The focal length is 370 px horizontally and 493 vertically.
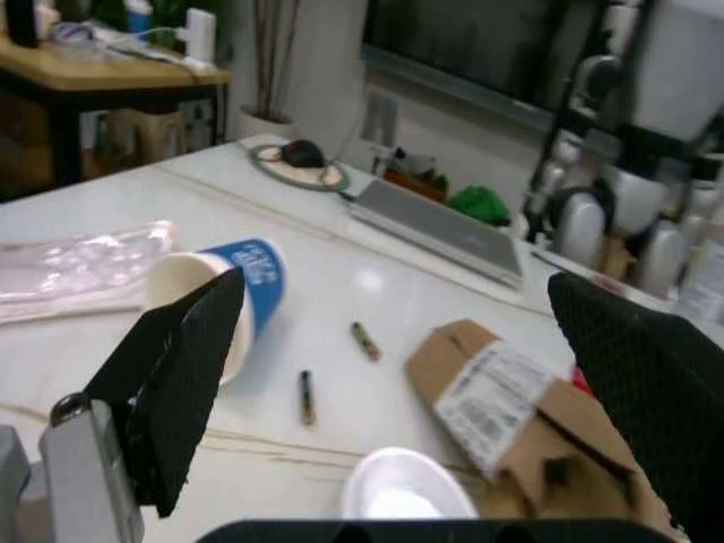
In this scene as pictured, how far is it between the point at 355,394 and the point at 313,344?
0.062 metres

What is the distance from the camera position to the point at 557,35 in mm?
1940

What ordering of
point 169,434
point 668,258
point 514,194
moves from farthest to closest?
point 514,194 → point 668,258 → point 169,434

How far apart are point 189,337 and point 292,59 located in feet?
8.840

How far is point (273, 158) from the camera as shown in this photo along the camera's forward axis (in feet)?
2.462

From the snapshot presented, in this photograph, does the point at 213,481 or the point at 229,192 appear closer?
the point at 213,481

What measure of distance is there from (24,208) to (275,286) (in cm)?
30.9

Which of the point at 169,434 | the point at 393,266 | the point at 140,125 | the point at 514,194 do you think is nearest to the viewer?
the point at 169,434

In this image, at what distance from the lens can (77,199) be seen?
0.447 meters

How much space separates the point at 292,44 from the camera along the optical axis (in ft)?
8.119

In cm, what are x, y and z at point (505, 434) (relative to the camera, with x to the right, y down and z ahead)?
(10.1, 8.3, 25.6)

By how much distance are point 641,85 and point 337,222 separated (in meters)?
0.708

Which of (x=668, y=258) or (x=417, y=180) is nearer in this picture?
(x=668, y=258)

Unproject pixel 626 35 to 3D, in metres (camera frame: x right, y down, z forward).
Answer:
(0.580, -0.394, 0.794)

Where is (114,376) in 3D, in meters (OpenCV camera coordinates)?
(-0.049, 0.015, 0.073)

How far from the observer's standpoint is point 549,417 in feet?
0.805

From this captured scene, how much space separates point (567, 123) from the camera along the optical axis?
884 millimetres

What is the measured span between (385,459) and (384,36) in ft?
7.455

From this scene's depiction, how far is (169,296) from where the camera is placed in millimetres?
297

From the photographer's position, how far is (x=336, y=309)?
1.386ft

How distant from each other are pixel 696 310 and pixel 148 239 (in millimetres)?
810

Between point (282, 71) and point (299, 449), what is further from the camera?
point (282, 71)

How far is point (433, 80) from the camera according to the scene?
2.169m
